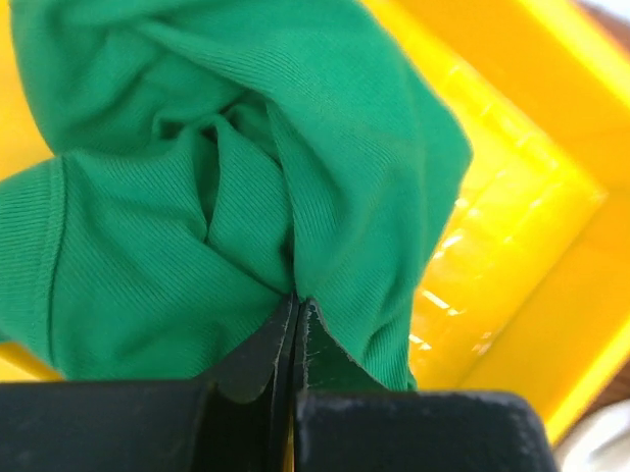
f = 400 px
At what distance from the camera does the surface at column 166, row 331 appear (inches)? Roughly 5.4 in from the viewpoint.
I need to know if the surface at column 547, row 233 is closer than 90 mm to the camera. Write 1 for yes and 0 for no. 0
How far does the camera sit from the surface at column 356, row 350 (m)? It's roughly 0.142 m from the lens.
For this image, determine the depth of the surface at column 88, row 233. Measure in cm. Roughly 13.3 cm.
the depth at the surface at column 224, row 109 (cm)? I'd say 16.5 cm.
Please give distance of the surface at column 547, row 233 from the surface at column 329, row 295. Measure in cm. ~15.2 cm
